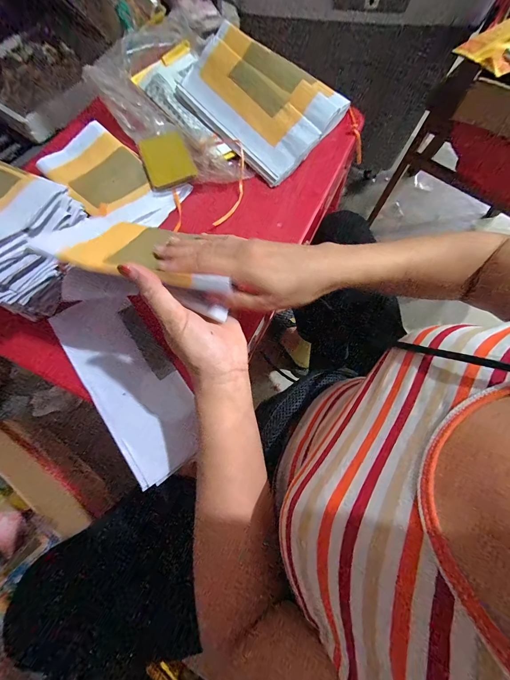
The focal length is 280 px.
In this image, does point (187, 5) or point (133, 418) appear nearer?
point (133, 418)

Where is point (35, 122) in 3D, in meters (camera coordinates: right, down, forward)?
(-0.700, -0.694, 0.906)

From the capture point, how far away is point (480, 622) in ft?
0.36

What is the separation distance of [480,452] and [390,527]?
0.06 metres

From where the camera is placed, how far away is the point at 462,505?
5.41 inches

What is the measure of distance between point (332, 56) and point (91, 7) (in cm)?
84.7

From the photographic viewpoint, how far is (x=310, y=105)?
1.423 ft

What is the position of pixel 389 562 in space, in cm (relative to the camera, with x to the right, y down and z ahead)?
(6.9, 11.4, 14.6)

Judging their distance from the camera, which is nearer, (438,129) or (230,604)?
(230,604)

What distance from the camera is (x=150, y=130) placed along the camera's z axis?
0.46 m

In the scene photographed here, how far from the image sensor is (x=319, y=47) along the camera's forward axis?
0.75 metres

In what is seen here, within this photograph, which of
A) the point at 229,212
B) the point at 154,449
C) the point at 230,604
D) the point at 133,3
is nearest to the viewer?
the point at 230,604

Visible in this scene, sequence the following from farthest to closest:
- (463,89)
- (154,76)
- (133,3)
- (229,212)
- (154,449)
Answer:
(133,3) > (463,89) > (154,76) > (229,212) > (154,449)

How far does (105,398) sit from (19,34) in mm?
1408

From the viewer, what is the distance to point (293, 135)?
0.44 meters

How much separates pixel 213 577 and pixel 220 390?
15.2 centimetres

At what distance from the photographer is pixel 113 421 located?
316 mm

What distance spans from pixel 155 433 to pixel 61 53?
1451mm

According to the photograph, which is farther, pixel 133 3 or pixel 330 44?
pixel 133 3

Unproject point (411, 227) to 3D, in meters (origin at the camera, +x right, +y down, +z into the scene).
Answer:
(0.583, -0.419, 1.059)

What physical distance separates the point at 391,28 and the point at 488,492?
3.252 ft

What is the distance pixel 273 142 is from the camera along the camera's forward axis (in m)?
0.45

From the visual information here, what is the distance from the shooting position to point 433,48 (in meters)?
0.75
